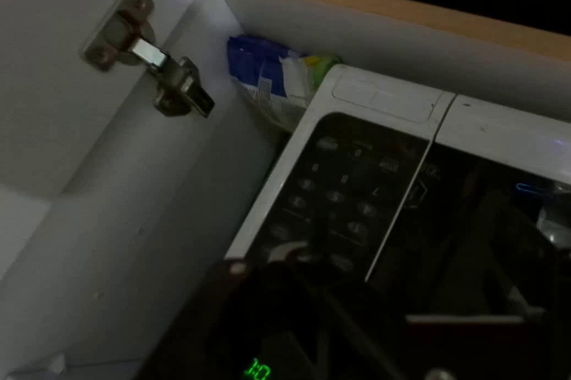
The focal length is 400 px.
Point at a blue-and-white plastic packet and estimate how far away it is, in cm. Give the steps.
Location: (273, 75)
Endpoints: (266, 118), (284, 46)
Span in the image = sqrt((284 - 266)^2 + (118 - 46)^2) = 74 px
Real span: about 7.3 cm
Depth = focal length * real span / span in the image = 400 * 7.3 / 74 = 39.5 cm
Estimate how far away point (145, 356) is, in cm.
41.8
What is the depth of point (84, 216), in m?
0.297
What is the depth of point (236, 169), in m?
0.438
